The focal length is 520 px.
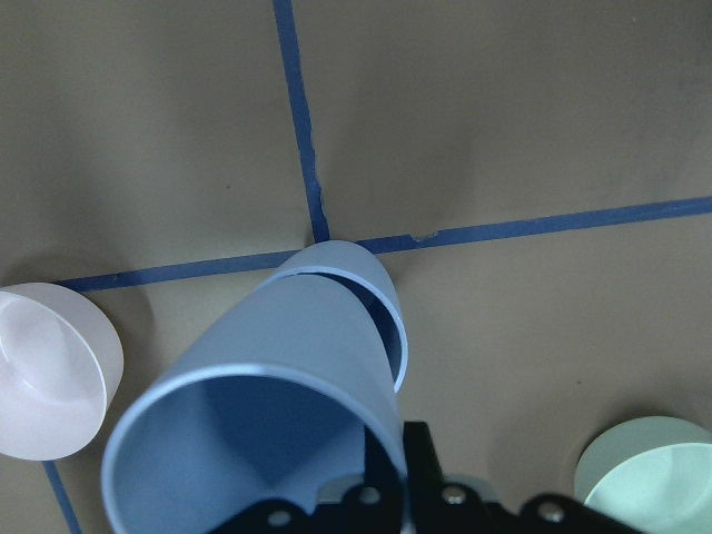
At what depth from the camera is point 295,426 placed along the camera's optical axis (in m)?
0.206

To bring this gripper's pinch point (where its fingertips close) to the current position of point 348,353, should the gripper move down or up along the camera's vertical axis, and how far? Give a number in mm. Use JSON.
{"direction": "up", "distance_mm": 32}

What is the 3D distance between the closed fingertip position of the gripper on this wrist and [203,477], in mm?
64

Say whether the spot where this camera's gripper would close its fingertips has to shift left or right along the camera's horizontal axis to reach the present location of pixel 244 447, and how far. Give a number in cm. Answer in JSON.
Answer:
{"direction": "left", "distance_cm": 5.4}

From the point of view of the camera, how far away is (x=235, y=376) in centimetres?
20.5

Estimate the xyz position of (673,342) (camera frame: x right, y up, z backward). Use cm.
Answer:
(19.8, -4.7, -32.4)

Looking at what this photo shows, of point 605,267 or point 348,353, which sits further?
point 605,267

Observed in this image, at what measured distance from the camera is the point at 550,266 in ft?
1.032

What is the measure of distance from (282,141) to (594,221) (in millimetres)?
189

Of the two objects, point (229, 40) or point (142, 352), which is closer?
point (229, 40)

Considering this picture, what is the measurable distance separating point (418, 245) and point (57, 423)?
27.9 cm

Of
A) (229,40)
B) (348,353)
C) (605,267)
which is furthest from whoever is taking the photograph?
(605,267)

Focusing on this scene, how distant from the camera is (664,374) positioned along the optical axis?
0.331 m

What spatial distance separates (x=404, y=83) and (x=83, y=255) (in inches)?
9.04

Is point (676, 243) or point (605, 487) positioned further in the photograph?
point (605, 487)

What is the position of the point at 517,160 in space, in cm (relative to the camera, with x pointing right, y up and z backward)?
(9.1, 6.1, -29.6)

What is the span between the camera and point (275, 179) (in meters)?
0.311

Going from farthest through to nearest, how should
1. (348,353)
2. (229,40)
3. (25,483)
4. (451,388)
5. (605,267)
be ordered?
1. (25,483)
2. (451,388)
3. (605,267)
4. (229,40)
5. (348,353)

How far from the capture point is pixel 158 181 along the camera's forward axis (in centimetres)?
31.7

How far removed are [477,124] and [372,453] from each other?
8.33 inches

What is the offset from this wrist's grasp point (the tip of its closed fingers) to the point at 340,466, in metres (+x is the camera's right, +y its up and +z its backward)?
(-0.018, -0.014, -0.026)

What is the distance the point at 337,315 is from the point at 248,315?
0.031 meters

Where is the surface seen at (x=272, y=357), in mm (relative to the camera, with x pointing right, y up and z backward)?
(-22, -23, -131)

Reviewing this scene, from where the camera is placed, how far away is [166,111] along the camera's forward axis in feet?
0.994

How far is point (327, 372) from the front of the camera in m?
0.134

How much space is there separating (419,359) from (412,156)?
133 millimetres

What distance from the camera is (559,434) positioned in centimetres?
35.1
